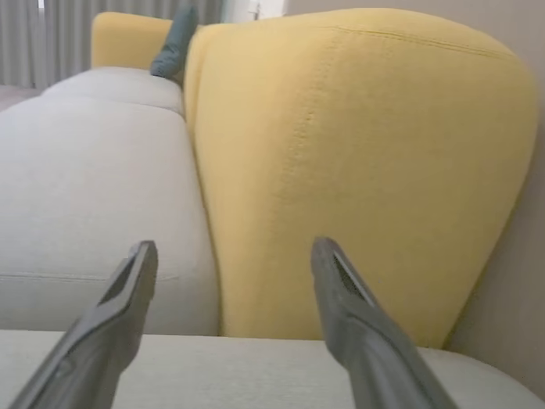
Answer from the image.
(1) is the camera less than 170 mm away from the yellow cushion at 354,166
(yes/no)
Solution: No.
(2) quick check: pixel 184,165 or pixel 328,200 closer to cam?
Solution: Going with pixel 328,200.
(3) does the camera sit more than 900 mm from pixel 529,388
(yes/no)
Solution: No.
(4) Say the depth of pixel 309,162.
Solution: 401 mm or so.
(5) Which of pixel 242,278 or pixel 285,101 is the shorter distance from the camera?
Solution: Pixel 285,101.
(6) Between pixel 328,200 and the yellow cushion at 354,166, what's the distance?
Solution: About 43 mm.
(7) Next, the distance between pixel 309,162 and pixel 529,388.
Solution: It comes to 362 mm.
